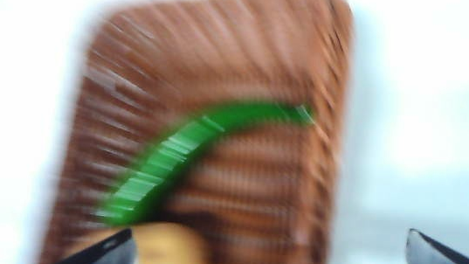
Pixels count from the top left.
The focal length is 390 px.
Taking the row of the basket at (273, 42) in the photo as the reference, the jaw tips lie below it.
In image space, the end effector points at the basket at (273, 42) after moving up.
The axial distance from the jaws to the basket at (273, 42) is 0.158 metres.
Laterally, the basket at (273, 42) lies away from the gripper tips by 0.002 metres right.
